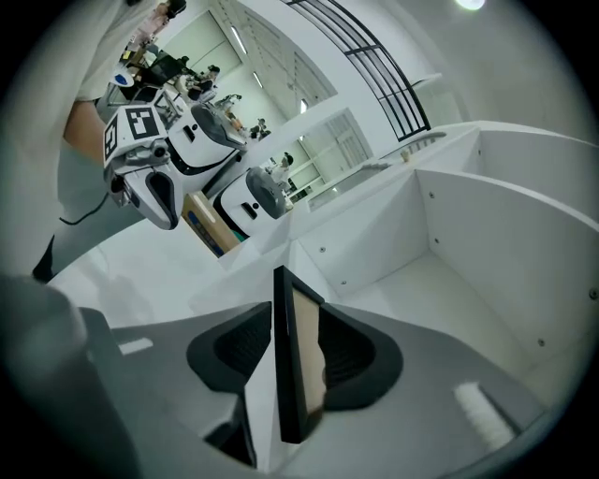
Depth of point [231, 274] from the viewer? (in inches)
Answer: 15 inches.
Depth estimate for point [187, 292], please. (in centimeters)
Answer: 47 centimeters.
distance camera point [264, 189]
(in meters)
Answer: 1.15 meters.
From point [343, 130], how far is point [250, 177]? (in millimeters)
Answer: 2060 millimeters.
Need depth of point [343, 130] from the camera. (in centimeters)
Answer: 210 centimeters.
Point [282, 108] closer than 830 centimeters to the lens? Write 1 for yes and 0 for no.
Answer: 1
